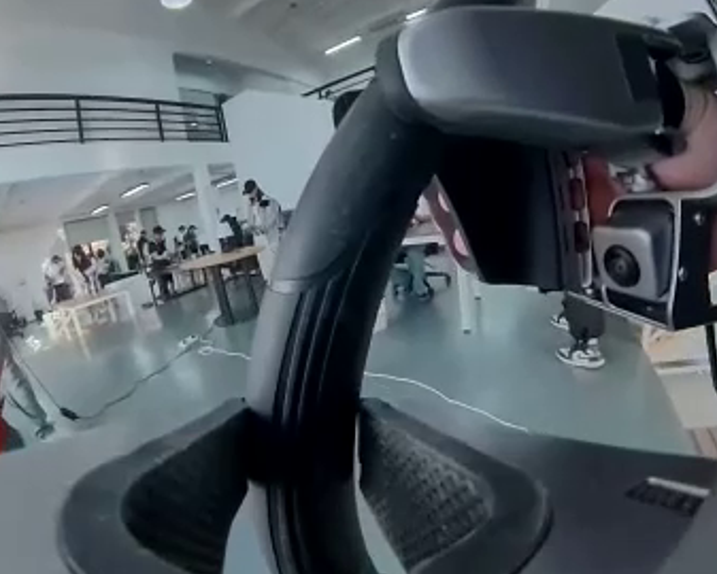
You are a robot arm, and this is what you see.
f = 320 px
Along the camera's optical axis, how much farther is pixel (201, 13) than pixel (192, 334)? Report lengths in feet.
5.8 feet

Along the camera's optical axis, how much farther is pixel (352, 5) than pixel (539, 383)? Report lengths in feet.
14.7 feet

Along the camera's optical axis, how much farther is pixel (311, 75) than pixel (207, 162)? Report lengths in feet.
10.1 feet

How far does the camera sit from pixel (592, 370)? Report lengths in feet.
5.4 feet

